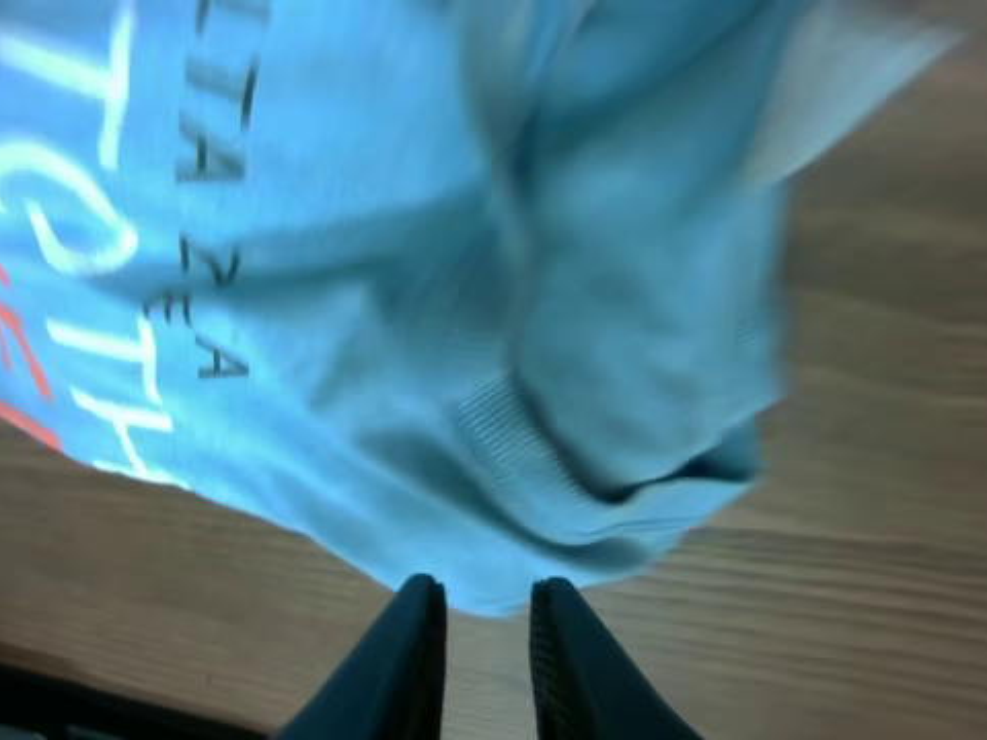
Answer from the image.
(1) How far must the end effector travel sideways and vertically to aim directly at the cloth @ (502, 274) in inches?
Solution: 0.2 inches right; 0.9 inches up.
(2) how far in front of the tool tip is the cloth @ (502, 274), along the approach
(in inches)
Solution: 3.6 inches.
